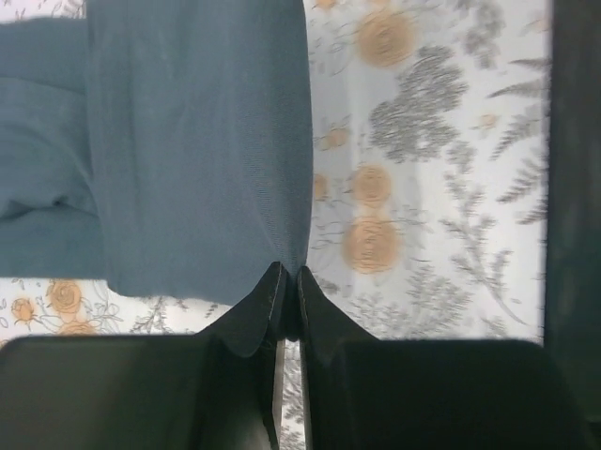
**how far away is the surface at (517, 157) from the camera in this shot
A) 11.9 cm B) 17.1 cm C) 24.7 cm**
C) 24.7 cm

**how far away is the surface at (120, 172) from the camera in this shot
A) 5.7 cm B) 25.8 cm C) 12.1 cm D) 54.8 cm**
B) 25.8 cm

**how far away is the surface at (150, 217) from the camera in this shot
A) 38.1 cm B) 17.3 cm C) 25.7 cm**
C) 25.7 cm

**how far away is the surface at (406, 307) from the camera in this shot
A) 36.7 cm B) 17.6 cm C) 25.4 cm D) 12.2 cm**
C) 25.4 cm

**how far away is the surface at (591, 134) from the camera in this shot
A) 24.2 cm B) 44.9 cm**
A) 24.2 cm

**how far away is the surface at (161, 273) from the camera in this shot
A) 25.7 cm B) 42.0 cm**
A) 25.7 cm

